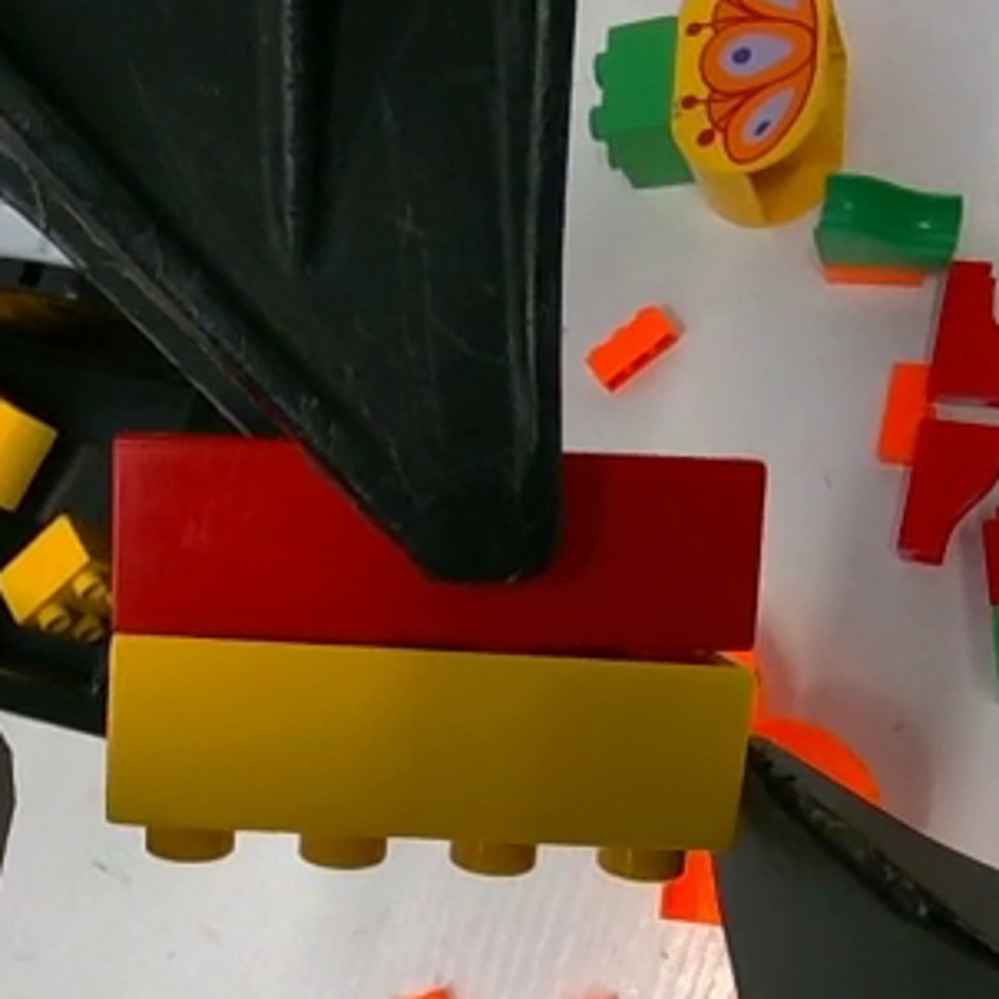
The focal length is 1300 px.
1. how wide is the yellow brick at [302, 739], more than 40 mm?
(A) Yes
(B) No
(B)
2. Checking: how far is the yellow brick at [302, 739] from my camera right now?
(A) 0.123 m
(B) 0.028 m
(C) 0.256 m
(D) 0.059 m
(A)
